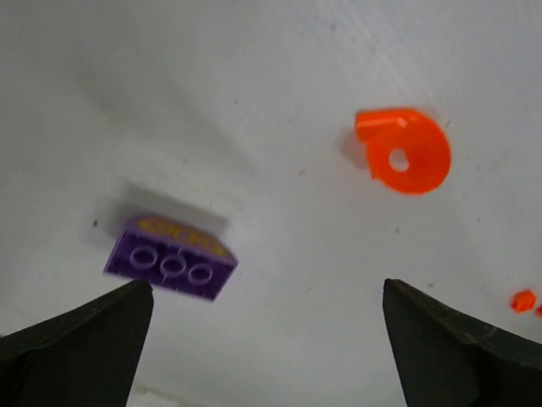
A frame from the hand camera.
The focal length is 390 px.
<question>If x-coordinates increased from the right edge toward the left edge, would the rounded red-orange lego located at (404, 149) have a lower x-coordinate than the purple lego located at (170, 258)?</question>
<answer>yes</answer>
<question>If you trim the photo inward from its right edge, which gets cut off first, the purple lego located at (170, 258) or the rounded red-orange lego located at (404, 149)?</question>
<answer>the rounded red-orange lego</answer>
